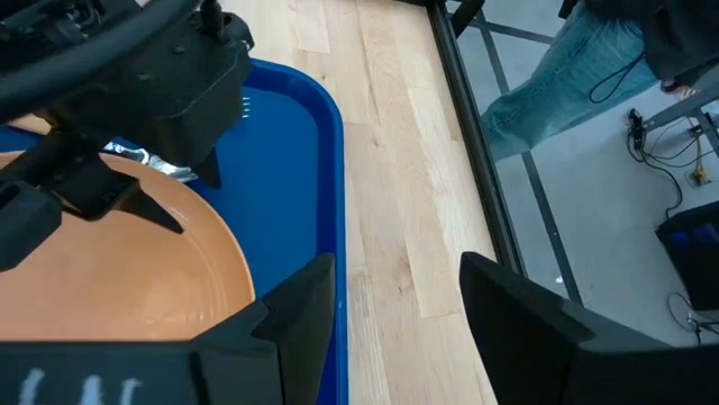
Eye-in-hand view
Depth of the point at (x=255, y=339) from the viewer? 5.9 cm.
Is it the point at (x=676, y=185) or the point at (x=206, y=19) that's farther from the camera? The point at (x=676, y=185).
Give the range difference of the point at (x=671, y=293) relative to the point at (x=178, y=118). 167.1 cm.
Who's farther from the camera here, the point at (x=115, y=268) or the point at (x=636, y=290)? The point at (x=636, y=290).
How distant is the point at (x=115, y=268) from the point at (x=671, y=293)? 234.7 cm.
